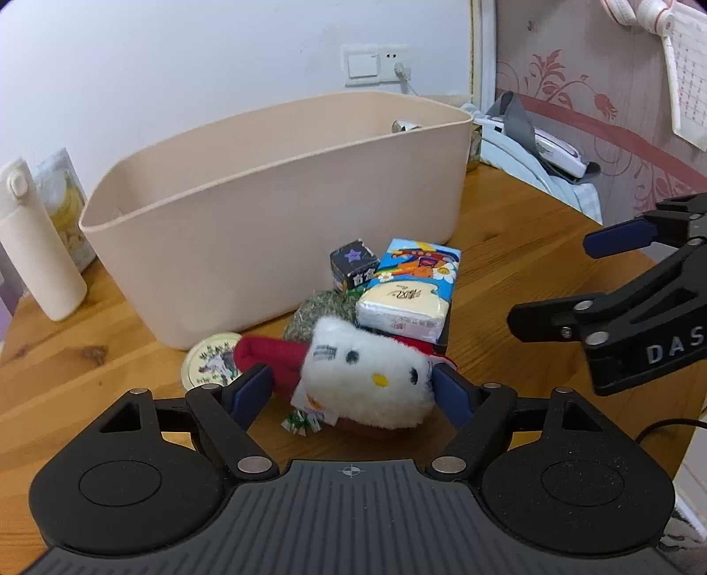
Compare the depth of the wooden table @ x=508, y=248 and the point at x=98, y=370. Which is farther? the wooden table @ x=508, y=248
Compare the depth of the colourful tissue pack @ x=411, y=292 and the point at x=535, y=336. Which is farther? the colourful tissue pack @ x=411, y=292
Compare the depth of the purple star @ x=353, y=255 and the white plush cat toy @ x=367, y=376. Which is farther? the purple star
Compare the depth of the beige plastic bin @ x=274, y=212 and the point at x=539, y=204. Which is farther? the point at x=539, y=204
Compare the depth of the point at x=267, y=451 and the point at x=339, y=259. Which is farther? the point at x=339, y=259
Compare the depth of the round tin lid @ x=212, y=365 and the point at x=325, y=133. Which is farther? the point at x=325, y=133
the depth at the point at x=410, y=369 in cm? 13.9 centimetres
